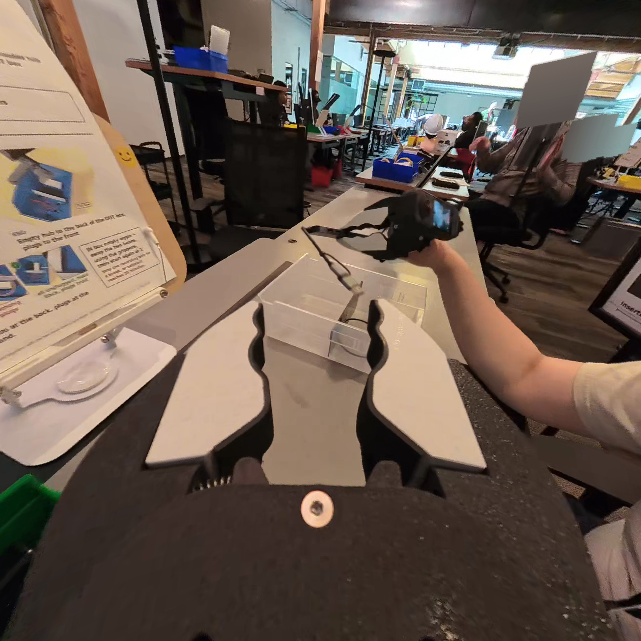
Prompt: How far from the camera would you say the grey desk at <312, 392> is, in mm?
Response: roughly 448 mm

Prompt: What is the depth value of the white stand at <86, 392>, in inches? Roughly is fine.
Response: roughly 15 in

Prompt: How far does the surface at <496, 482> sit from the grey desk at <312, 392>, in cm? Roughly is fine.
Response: roughly 40 cm

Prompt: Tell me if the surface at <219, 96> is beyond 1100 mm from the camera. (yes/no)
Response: yes

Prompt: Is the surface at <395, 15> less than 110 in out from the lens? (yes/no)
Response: no

